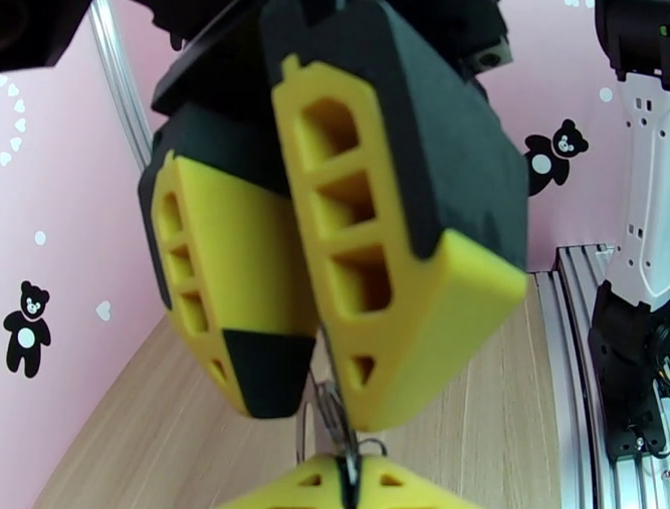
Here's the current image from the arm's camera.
- I'd like the distance from the camera to pixel (256, 167). Answer in centimeters. Roughly is fine. Write numbers in words.
- ten centimetres
- I'd like the distance from the camera to pixel (123, 15). Answer in centimeters. Roughly is fine. Write numbers in words.
- sixty-six centimetres
- I'd like the distance from the camera to pixel (227, 480). Answer in centimeters. Roughly is fine. Write numbers in words.
- forty-three centimetres
- I'd like the distance from the camera to pixel (229, 488). Answer in centimeters. Roughly is fine. Write numbers in words.
- forty-two centimetres
- I'd like the distance from the camera to pixel (642, 32). Answer in centimeters. Roughly is fine. Write numbers in words.
- twenty centimetres
- I'd like the distance from the camera to pixel (537, 395). Answer in centimeters. Roughly is fine. Write numbers in words.
- forty-two centimetres
- Guess how far pixel (575, 206) is from the lens. Answer in centimeters. Roughly is fine. Write numbers in words.
- sixty-one centimetres
